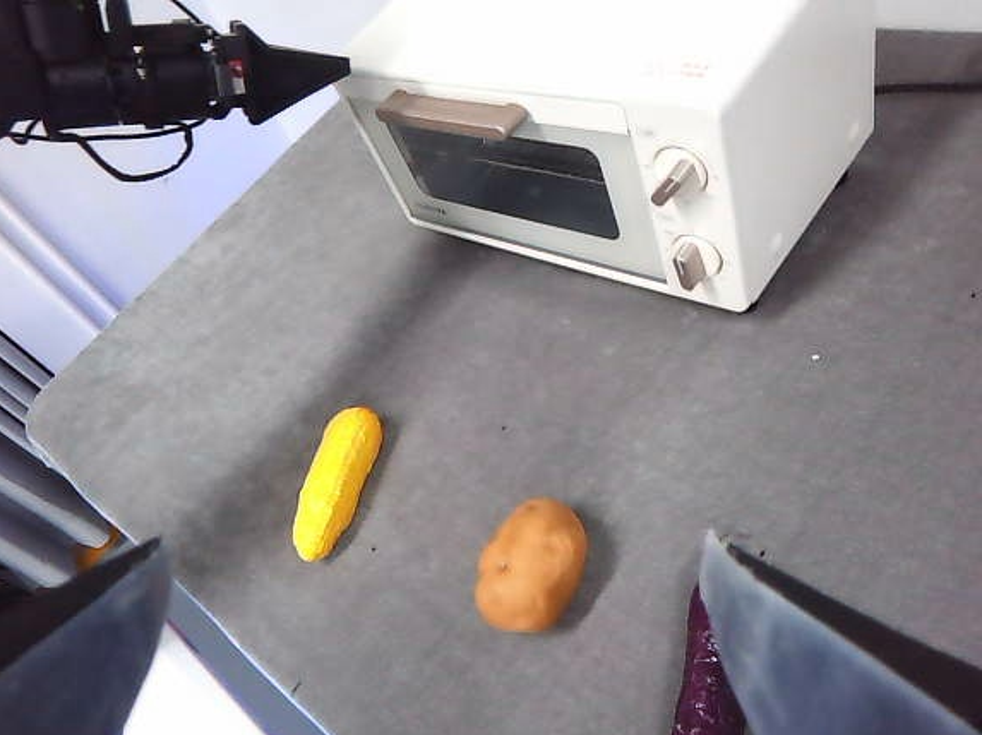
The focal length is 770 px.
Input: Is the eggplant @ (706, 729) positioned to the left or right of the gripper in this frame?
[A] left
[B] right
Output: [B]
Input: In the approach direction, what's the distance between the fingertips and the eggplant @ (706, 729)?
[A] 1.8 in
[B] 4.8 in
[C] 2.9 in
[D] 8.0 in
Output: [D]
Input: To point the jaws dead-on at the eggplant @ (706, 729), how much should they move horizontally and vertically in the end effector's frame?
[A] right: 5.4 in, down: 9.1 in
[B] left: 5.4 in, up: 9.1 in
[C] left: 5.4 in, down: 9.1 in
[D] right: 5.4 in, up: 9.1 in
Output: [A]
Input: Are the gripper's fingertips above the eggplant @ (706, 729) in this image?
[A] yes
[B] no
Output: [A]
